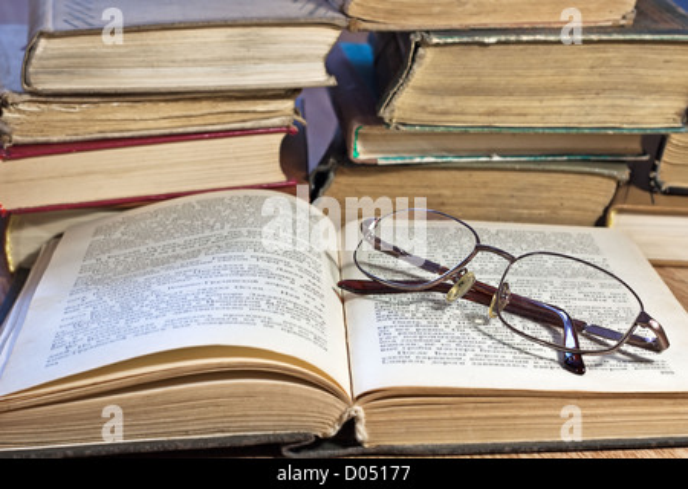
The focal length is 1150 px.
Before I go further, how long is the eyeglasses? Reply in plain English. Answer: From one end to the other, the eyeglasses is roughly 5.2 in.
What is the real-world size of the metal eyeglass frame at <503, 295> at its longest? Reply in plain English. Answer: Based on the photo, the length of the metal eyeglass frame at <503, 295> is estimated at 5.1 in.
